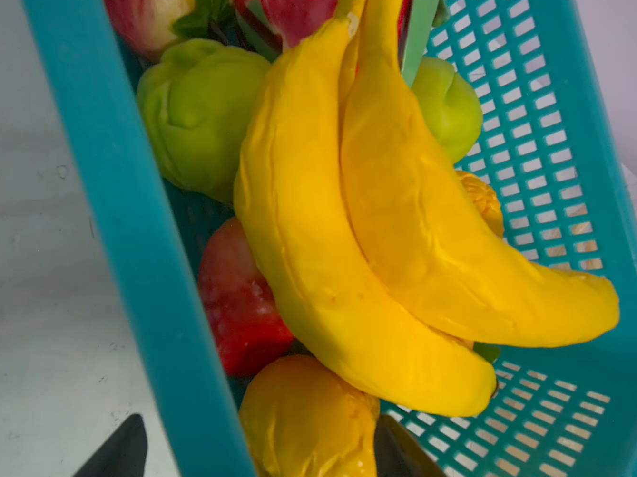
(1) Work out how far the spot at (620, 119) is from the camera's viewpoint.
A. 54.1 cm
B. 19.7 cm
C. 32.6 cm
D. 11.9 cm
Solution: A
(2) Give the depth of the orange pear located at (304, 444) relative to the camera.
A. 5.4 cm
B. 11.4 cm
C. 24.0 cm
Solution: B
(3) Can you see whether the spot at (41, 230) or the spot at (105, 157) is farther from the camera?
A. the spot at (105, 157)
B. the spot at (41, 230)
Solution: B
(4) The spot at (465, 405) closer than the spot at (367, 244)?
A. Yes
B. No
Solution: B
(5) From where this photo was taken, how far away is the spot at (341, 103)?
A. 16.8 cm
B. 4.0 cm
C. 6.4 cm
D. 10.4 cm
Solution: D
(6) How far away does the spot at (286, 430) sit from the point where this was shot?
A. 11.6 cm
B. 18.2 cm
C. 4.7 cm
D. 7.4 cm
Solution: A
